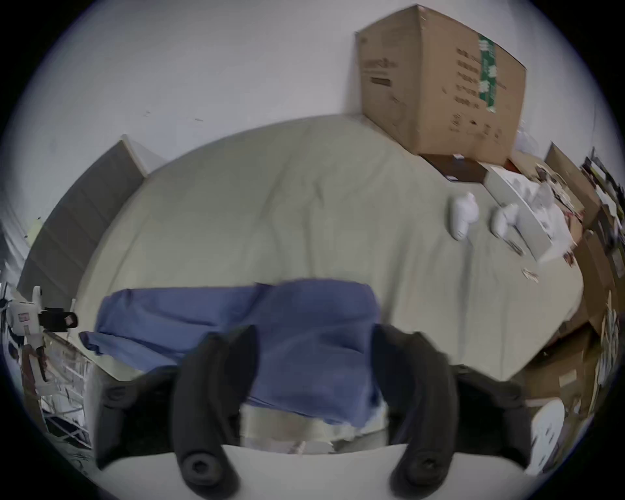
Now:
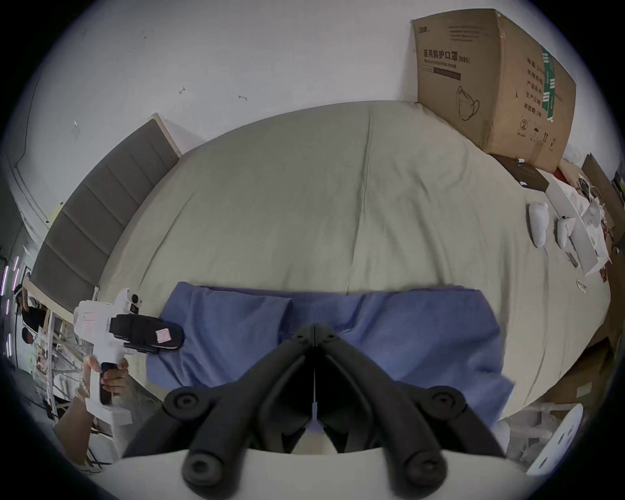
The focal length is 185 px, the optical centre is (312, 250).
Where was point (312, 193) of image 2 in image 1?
[230, 210]
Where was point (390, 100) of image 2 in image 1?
[334, 114]
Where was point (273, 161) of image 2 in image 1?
[211, 183]
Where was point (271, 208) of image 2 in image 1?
[199, 224]
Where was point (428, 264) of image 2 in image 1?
[303, 261]
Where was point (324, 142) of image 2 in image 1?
[255, 162]
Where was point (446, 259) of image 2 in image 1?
[322, 256]
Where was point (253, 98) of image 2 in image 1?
[209, 119]
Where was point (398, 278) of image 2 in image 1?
[274, 273]
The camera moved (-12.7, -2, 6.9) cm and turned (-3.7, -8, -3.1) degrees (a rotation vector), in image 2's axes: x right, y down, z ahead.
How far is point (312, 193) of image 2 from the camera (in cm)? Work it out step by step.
Match in image 1: (230, 210)
Lens distortion: too large to triangulate
Estimated depth ≈ 33.8 cm
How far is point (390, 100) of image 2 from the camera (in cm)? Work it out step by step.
Match in image 1: (334, 114)
Lens distortion: too large to triangulate
Estimated depth ≈ 68.5 cm
